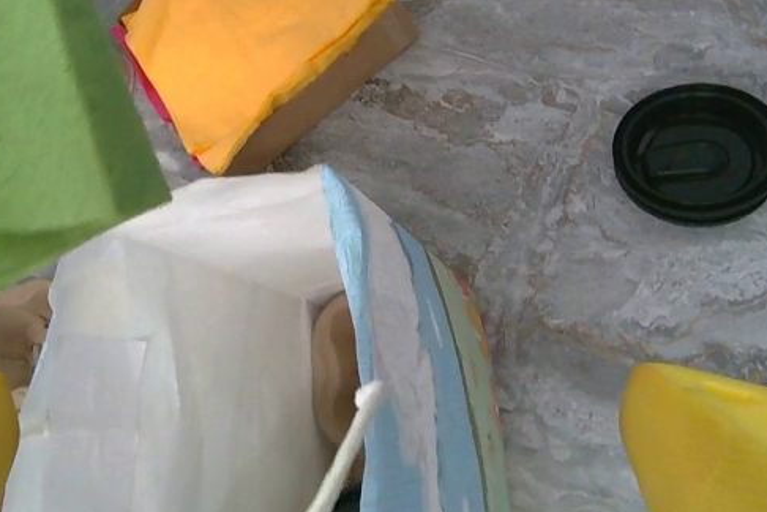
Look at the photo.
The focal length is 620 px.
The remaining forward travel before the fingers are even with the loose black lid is 278mm.
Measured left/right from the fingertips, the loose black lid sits 241mm right.
